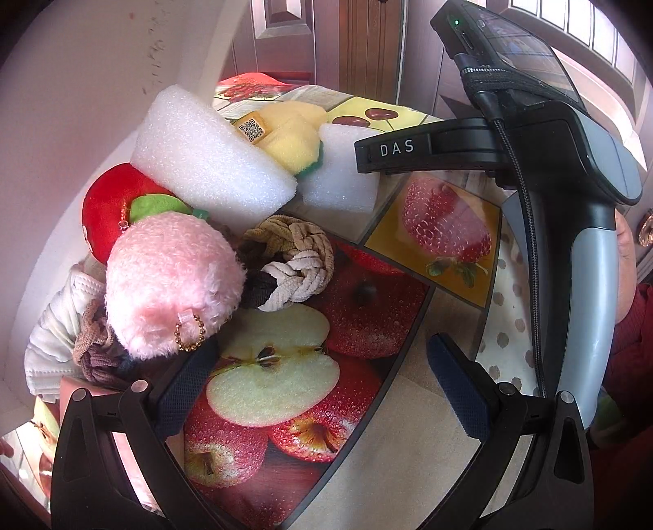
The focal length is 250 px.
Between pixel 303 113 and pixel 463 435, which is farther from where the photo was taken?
pixel 303 113

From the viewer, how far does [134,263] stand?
6.9cm

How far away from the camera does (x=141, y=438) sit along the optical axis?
0.133ft

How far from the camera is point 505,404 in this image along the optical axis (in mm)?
54

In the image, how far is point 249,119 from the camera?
0.156 metres

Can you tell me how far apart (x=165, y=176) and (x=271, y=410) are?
0.399 feet

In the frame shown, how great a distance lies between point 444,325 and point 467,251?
0.057m

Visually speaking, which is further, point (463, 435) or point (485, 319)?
point (485, 319)

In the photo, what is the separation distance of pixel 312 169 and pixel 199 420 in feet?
0.529

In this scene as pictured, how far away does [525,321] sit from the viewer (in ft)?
0.369

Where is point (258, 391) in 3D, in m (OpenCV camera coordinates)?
(-0.029, 0.055, 0.100)

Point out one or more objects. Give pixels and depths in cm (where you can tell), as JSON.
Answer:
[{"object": "tipped white box", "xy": [82, 102]}, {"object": "braided rope knot", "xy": [289, 261]}, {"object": "red plush apple", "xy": [106, 208]}, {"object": "red sleeve", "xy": [629, 367]}, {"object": "fruit-print tablecloth", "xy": [408, 407], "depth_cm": 9.5}, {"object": "brown hair tie", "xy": [94, 350]}]

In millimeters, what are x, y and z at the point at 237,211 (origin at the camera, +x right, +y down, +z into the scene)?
(-44, -29, 121)

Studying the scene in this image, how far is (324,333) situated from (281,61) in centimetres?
75.5

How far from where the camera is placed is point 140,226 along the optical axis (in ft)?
0.250

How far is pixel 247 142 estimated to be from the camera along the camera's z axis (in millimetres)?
112

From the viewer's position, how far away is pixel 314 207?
16.3cm

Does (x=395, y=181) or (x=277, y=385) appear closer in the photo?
(x=277, y=385)
